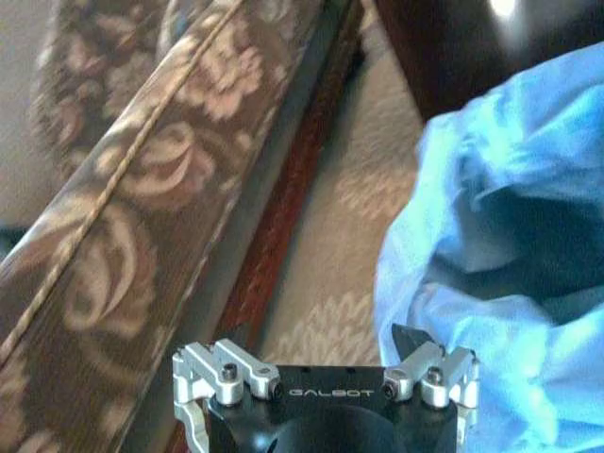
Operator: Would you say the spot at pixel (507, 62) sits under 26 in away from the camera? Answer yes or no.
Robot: Yes.
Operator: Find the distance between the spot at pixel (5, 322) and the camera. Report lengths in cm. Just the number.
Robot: 36
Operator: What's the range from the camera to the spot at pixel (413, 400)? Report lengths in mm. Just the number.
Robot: 121
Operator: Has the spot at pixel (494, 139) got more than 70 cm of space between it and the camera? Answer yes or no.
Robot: No.
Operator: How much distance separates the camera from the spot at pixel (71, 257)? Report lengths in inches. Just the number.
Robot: 16
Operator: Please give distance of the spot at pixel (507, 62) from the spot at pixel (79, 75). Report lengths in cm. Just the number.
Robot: 121
